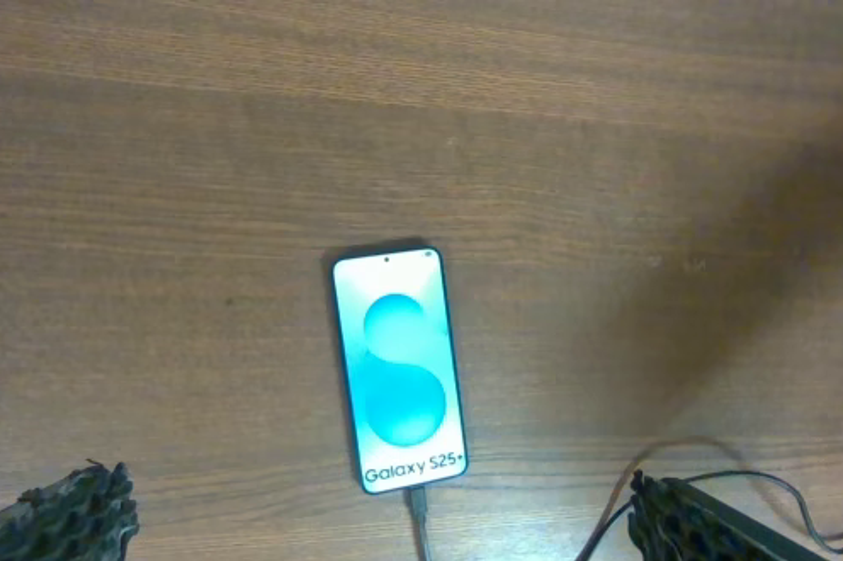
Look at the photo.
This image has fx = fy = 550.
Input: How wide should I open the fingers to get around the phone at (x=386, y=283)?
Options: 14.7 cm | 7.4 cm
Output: 7.4 cm
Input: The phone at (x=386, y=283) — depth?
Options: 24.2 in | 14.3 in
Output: 14.3 in
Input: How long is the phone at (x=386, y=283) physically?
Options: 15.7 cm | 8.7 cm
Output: 15.7 cm
